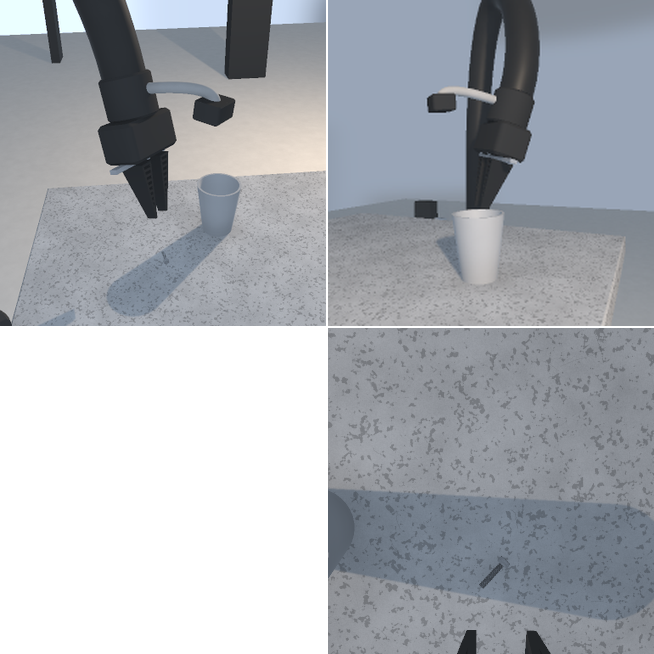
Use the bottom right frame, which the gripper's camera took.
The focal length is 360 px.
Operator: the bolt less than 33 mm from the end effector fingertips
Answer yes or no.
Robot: No.
